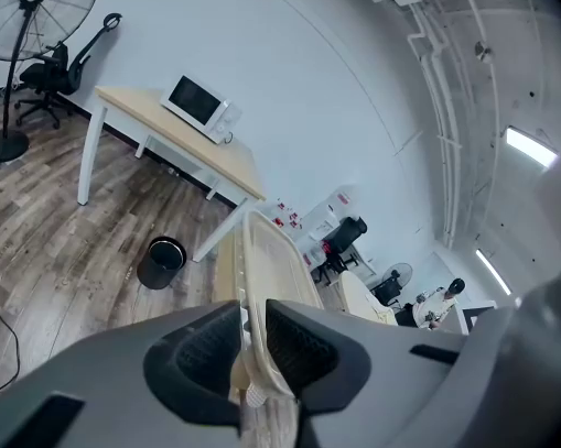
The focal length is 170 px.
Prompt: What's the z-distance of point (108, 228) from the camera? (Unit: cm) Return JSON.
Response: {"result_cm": 79.8}

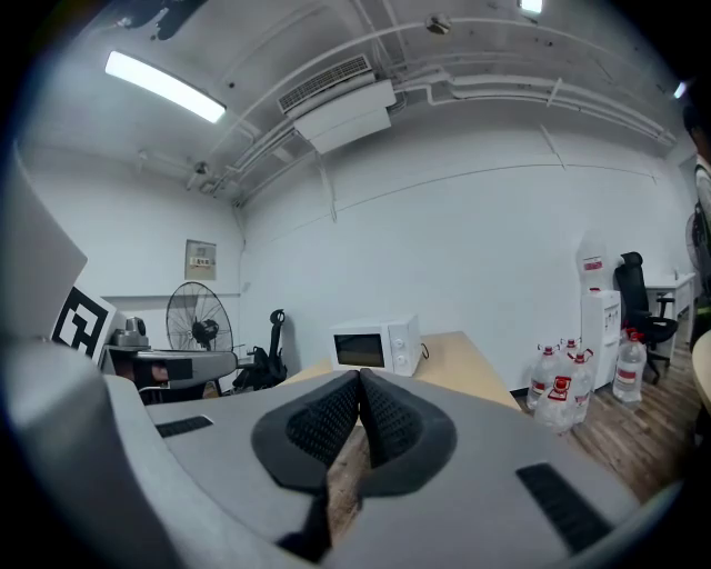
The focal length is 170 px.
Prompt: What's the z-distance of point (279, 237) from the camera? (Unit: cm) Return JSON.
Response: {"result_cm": 232.1}

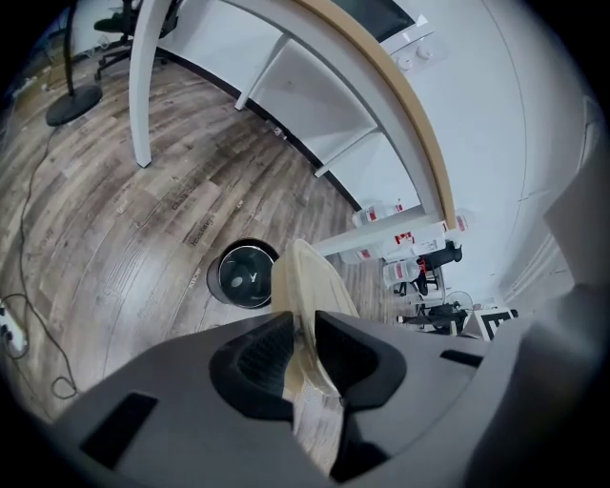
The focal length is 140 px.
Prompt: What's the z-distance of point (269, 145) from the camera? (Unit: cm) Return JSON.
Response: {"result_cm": 107.9}

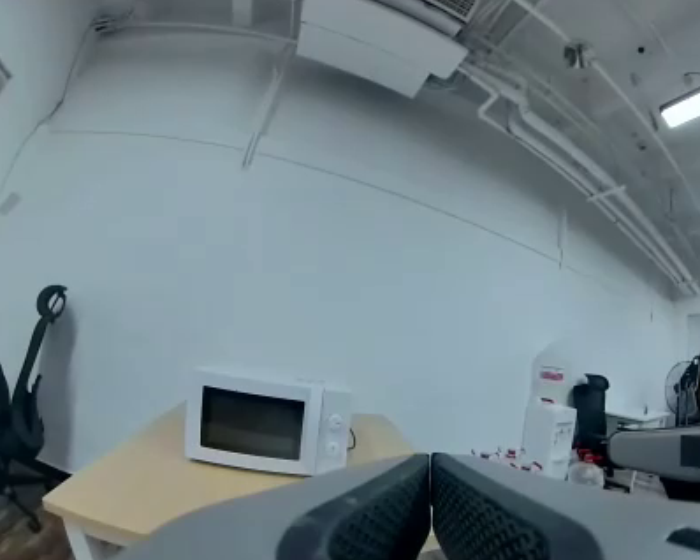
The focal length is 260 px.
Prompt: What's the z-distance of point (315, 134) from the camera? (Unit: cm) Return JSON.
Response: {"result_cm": 191.8}

